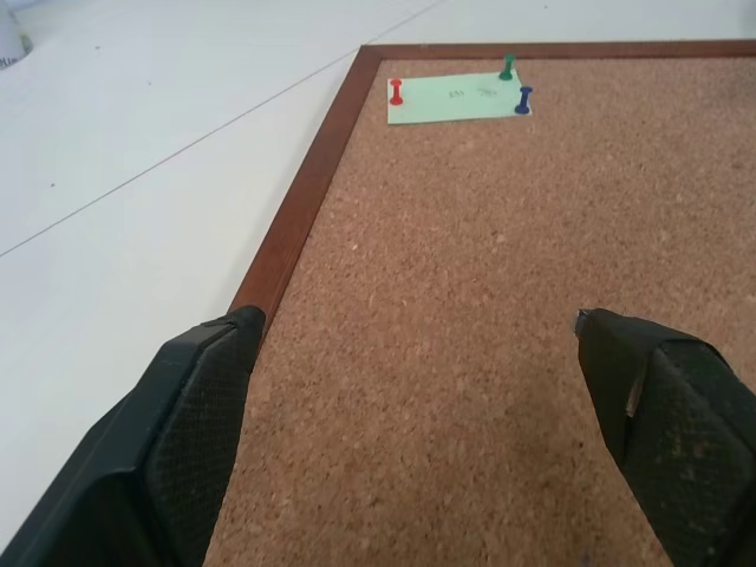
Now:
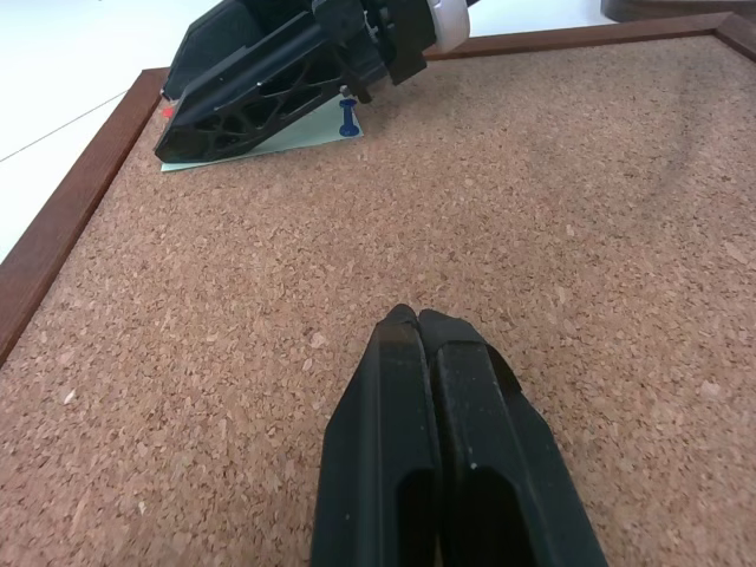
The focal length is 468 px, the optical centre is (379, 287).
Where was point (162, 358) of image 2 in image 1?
[405, 235]
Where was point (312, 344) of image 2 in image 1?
[497, 240]
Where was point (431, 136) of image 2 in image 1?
[585, 121]
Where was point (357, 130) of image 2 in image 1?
[528, 110]
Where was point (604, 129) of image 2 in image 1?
[725, 129]
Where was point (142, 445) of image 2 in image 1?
[400, 275]
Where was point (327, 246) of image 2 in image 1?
[506, 186]
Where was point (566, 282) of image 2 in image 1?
[668, 229]
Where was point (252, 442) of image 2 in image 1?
[463, 283]
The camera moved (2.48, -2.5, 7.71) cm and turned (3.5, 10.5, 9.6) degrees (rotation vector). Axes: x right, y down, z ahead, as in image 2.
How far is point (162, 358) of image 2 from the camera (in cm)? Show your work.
Match in image 1: (405, 235)
Lens distortion: small
With the camera's turn undone = (405, 235) rotated by (-3.5, -10.5, -9.6) degrees = (313, 267)
Disparity in x = 313 - 162 = 151 px
Pixels from centre = 313 - 379 = -66 px
Depth = (focal length × move right - pixels from centre × move ahead) / disparity = (468 × 2.48 - (-66) × 7.71) / 151 = (1160.64 - (-508.86)) / 151 = 1669.5 / 151 = 11.1 cm
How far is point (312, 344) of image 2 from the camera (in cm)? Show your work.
Match in image 1: (497, 240)
Lens distortion: small
With the camera's turn undone = (497, 240) rotated by (-3.5, -10.5, -9.6) degrees = (402, 258)
Disparity in x = 402 - 312 = 90 px
Pixels from centre = 402 - 379 = 23 px
Depth = (focal length × move right - pixels from centre × move ahead) / disparity = (468 × 2.48 - 23 × 7.71) / 90 = (1160.64 - 177.33) / 90 = 983.31 / 90 = 10.9 cm
